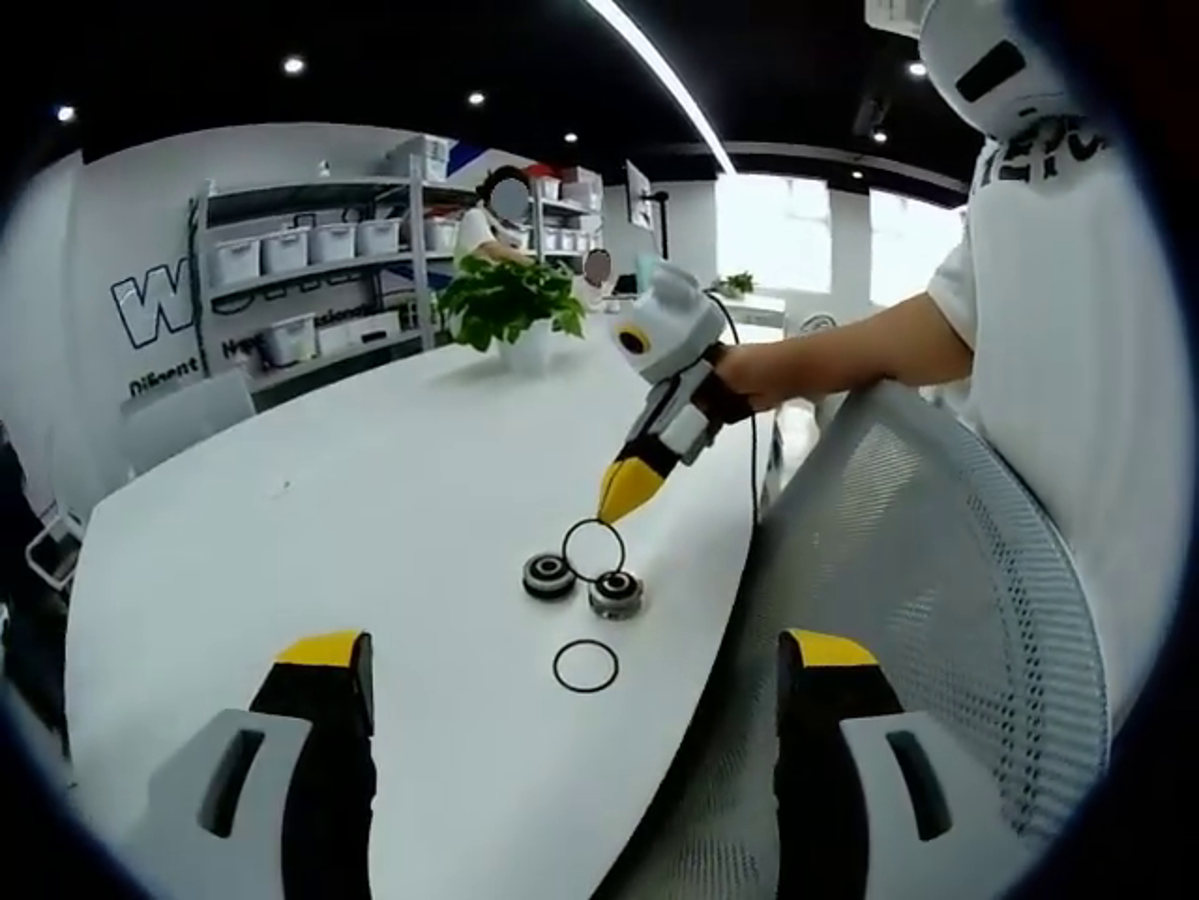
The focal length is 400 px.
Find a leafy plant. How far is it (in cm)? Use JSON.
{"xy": [493, 300], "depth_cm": 85.8}
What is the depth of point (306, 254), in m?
1.55
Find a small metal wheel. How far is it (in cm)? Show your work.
Location: (547, 572)
Endpoints: (523, 577), (574, 577)
Apparent size = 574 - 523 = 51 px
Real size ≈ 4.0 cm
Distance from the camera = focal length * real size / apparent size = 400 * 4.0 / 51 = 31.4 cm
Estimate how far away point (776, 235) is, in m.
4.49
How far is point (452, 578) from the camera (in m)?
0.32
